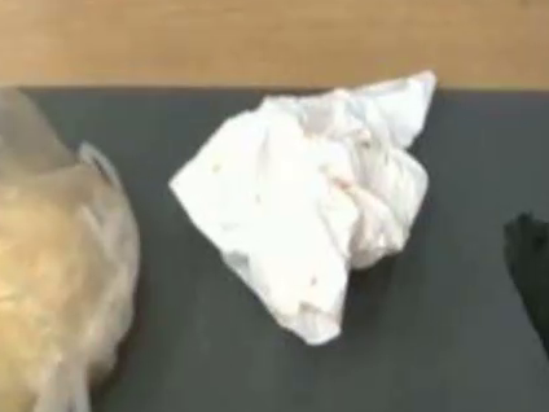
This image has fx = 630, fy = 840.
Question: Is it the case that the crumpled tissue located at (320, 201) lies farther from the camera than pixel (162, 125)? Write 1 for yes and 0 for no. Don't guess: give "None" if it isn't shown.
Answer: 0

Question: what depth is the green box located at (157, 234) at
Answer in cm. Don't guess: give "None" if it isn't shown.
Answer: None

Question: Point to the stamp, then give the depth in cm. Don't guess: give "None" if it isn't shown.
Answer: None

